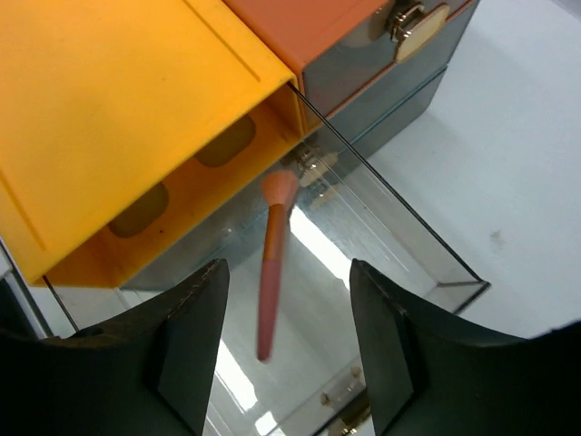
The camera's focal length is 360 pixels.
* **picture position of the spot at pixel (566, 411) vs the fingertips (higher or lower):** lower
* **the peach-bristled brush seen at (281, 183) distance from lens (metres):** 0.224
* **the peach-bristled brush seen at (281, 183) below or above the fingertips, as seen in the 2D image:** above
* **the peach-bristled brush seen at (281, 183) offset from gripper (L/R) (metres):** left 0.004
